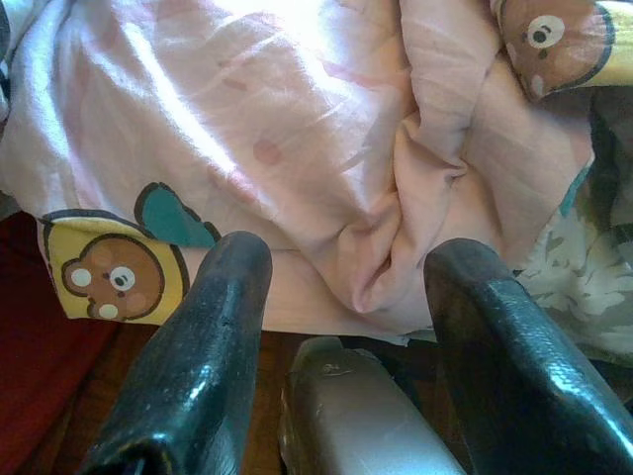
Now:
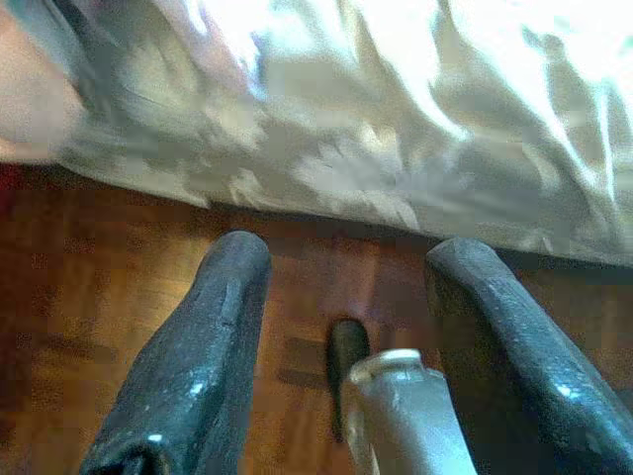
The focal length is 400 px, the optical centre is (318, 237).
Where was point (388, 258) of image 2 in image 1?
hidden
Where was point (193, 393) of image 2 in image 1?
on the gripper
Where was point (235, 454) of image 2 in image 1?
on the gripper
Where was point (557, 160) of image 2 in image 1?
out of view
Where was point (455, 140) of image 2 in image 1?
out of view
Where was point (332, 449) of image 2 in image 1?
out of view
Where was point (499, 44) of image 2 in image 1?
out of view
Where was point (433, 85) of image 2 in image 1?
out of view
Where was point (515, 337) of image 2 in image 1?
on the gripper
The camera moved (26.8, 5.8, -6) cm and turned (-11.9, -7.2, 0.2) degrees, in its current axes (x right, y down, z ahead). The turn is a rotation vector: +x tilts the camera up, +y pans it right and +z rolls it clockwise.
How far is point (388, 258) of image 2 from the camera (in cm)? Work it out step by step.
In image 1: hidden, so can't triangulate
Depth by eye ≈ 68.9 cm
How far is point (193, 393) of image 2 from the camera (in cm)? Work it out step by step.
In image 1: it moves with the camera, so can't triangulate
Depth by eye ≈ 5.5 cm
